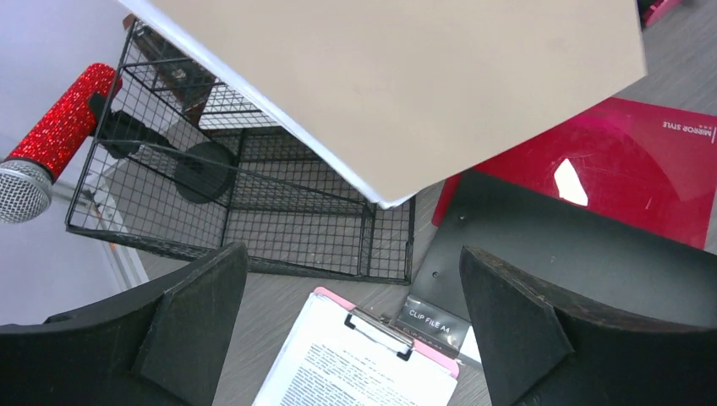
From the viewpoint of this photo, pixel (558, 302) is 8.4 cm away.
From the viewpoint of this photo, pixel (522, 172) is 50.6 cm away.
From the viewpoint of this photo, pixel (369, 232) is 53.2 cm away.
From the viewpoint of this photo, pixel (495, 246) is 47.9 cm away.
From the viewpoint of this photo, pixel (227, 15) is 22.9 cm away.
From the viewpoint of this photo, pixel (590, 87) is 26.5 cm away.
